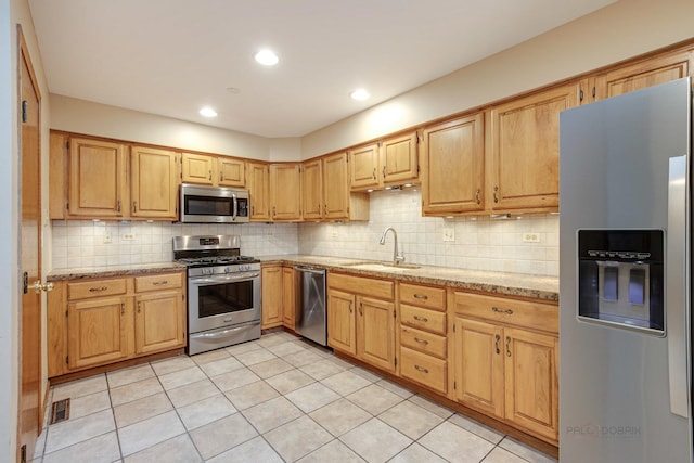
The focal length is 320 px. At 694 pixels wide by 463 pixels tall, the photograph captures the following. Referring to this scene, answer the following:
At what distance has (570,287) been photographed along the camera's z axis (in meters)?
1.56

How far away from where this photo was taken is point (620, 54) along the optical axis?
1789 millimetres

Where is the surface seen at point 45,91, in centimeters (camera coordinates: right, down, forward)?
(-243, -113, 261)

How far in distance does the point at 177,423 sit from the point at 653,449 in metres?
2.55

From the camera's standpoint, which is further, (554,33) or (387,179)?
(387,179)

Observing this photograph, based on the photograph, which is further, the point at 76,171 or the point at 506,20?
the point at 76,171

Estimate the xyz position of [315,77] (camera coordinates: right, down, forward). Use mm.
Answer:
(-269, -1297, 2730)

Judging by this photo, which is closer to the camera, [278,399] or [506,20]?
[506,20]

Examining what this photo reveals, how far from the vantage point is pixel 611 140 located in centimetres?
142

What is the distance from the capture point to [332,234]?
432cm

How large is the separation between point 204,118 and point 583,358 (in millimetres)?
3945

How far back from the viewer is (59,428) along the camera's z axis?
83.0 inches

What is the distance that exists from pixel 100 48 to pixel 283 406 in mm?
2858

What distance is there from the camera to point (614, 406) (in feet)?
4.64

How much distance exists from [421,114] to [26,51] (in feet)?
8.55

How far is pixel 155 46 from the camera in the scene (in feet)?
7.37

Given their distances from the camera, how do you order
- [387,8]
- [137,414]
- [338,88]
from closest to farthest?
[387,8] → [137,414] → [338,88]

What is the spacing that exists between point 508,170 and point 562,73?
65 cm

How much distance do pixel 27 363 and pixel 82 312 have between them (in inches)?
52.4

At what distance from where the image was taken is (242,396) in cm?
252

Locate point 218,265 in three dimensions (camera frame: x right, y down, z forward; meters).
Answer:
(-1.41, 0.37, 3.54)

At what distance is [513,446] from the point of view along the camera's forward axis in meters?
1.92

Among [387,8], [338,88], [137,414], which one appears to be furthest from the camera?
[338,88]
